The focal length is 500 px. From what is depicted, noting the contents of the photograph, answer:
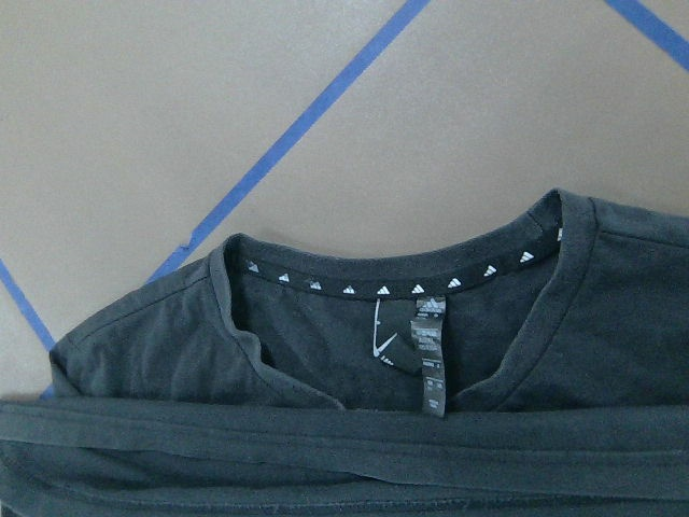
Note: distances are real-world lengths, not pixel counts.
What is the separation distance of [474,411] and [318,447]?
0.086 metres

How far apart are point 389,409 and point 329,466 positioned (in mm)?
45

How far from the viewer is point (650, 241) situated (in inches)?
8.94

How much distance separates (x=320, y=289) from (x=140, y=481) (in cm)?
17.0

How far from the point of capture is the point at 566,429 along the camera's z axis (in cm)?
23.4

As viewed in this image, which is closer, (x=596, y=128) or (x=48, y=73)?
(x=596, y=128)

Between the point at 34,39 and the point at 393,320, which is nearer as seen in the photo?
the point at 393,320

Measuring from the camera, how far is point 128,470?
0.314m

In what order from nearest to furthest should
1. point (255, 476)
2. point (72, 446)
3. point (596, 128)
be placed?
point (596, 128) → point (255, 476) → point (72, 446)

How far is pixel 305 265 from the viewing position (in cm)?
28.3

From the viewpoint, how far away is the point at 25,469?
331mm

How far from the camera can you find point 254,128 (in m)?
0.303

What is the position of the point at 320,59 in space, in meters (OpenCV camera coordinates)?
(-0.015, -0.116, 0.292)

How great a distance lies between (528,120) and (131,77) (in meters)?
0.255

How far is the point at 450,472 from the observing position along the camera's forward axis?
0.249 meters

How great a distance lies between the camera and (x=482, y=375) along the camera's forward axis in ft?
0.835

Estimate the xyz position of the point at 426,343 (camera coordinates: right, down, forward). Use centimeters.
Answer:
(4.2, 4.5, 25.9)

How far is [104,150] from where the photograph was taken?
1.101ft

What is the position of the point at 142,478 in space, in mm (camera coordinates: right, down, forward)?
(-127, 139, 310)

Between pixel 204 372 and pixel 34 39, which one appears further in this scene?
pixel 34 39

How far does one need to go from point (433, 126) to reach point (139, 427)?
0.831 feet

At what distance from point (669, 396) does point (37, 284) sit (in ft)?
1.276

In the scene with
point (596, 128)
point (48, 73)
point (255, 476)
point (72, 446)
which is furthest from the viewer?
point (48, 73)
